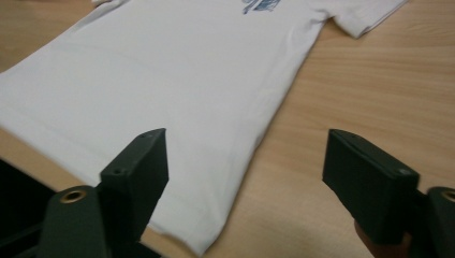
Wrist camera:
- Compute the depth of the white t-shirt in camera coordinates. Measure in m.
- 0.23 m
